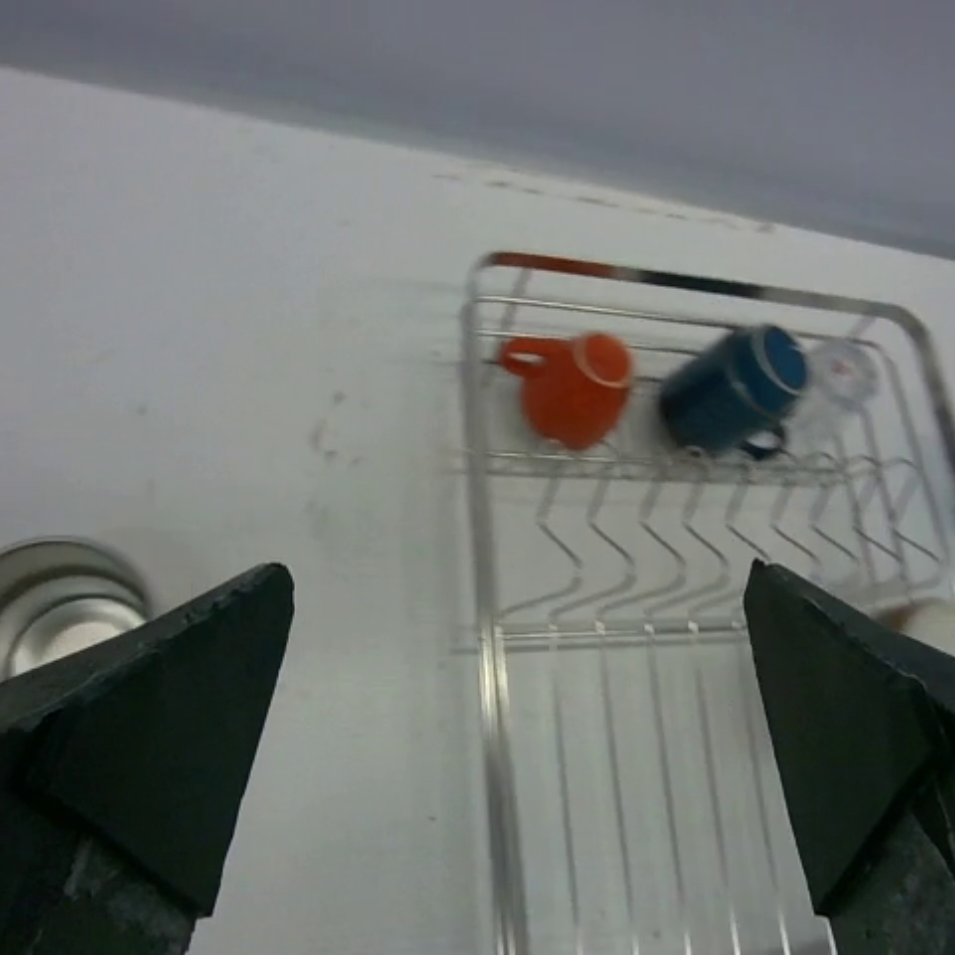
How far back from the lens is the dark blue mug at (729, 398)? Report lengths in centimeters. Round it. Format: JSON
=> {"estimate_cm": 46}
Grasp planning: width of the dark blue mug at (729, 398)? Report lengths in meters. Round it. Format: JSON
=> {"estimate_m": 0.09}
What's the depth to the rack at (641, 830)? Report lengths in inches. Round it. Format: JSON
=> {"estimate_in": 17}
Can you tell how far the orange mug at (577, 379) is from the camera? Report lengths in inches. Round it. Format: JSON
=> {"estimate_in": 17}
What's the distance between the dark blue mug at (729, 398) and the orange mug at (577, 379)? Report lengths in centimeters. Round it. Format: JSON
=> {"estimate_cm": 9}
